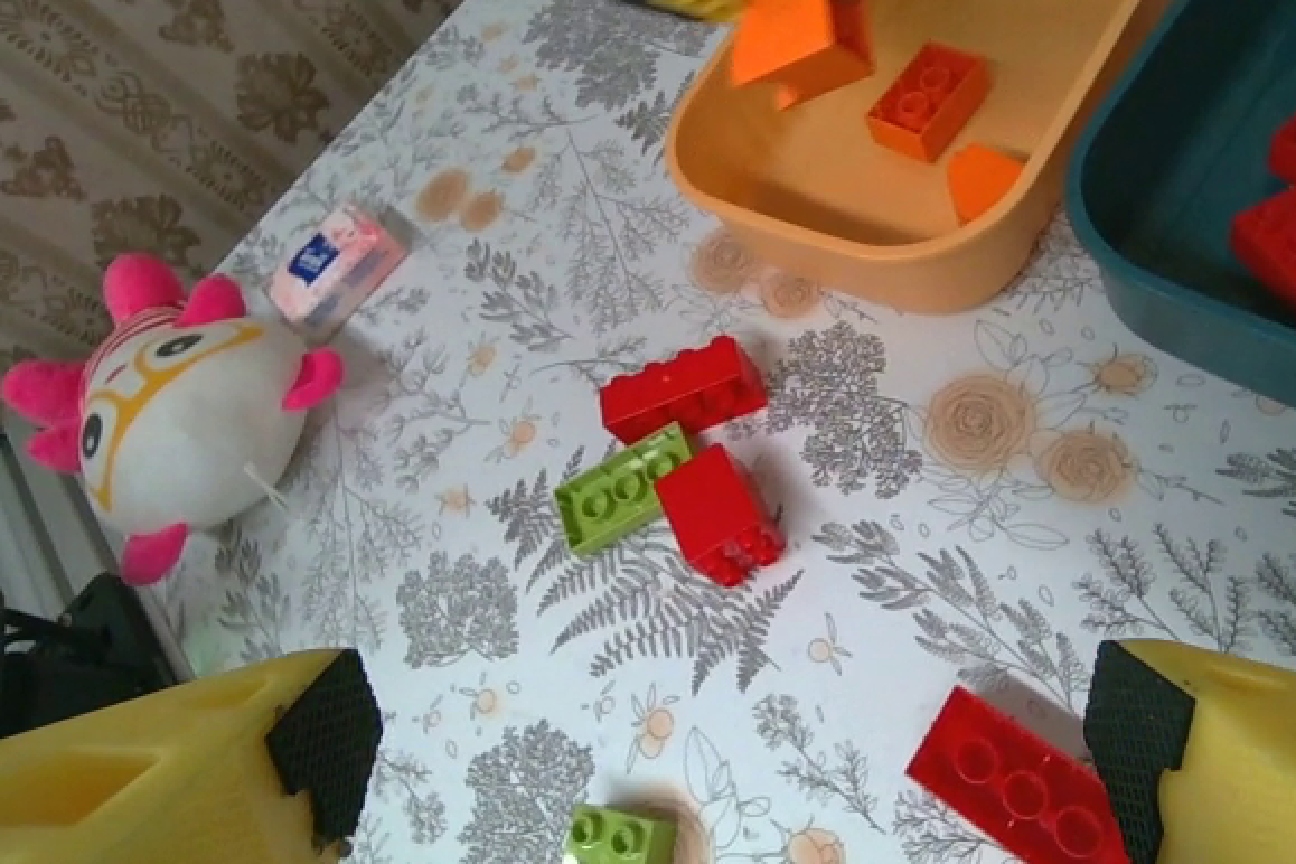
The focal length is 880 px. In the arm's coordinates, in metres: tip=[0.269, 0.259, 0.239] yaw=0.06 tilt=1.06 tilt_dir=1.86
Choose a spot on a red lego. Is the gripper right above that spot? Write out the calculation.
Red lego: at (997, 773)
Where the gripper would land: (997, 826)
Offset right in the picture ~ 0.003 m
Offset up in the picture ~ 0.014 m
Picture right, in the arm's axes = (cos(yaw), sin(yaw)) = (cos(0.06), sin(0.06)) = (0.998, 0.060)
Picture up, in the arm's axes = (-sin(yaw), cos(yaw)) = (-0.060, 0.998)
Move = offset right * picture right + offset up * picture up = 0.003 * (0.998, 0.060) + 0.014 * (-0.060, 0.998) = (0.002, 0.014) m
New position = tip + move = (0.269, 0.259) + (0.002, 0.014) = (0.271, 0.273) m
Length of the move = sqrt(0.002**2 + 0.014**2) = 0.014 m
Lined up (within 0.02 m)? 0.014 < 0.02, so yes
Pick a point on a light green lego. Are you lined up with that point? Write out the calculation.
Light green lego: at (605, 504)
Where the gripper would land: (997, 826)
Offset right in the picture ~ -0.139 m
Offset up in the picture ~ 0.128 m
Picture right, in the arm's axes = (cos(yaw), sin(yaw)) = (cos(0.06), sin(0.06)) = (0.998, 0.060)
Picture up, in the arm's axes = (-sin(yaw), cos(yaw)) = (-0.060, 0.998)
Move = offset right * picture right + offset up * picture up = -0.139 * (0.998, 0.060) + 0.128 * (-0.060, 0.998) = (-0.146, 0.119) m
New position = tip + move = (0.269, 0.259) + (-0.146, 0.119) = (0.123, 0.378) m
Length of the move = sqrt((-0.146)**2 + 0.119**2) = 0.188 m
Lined up (within 0.02 m)? 0.188 >= 0.02, so no
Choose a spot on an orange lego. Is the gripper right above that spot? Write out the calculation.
Orange lego: at (943, 86)
Where the gripper would land: (997, 826)
Offset right in the picture ~ 0.032 m (as if seen from straight overhead; perspective puts the point's pixel left of the landing spot)
Offset up in the picture ~ 0.287 m
Picture right, in the arm's axes = (cos(yaw), sin(yaw)) = (cos(0.06), sin(0.06)) = (0.998, 0.060)
Picture up, in the arm's axes = (-sin(yaw), cos(yaw)) = (-0.060, 0.998)
Move = offset right * picture right + offset up * picture up = 0.032 * (0.998, 0.060) + 0.287 * (-0.060, 0.998) = (0.015, 0.288) m
New position = tip + move = (0.269, 0.259) + (0.015, 0.288) = (0.284, 0.547) m
Length of the move = sqrt(0.015**2 + 0.288**2) = 0.288 m
Lined up (within 0.02 m)? 0.288 >= 0.02, so no
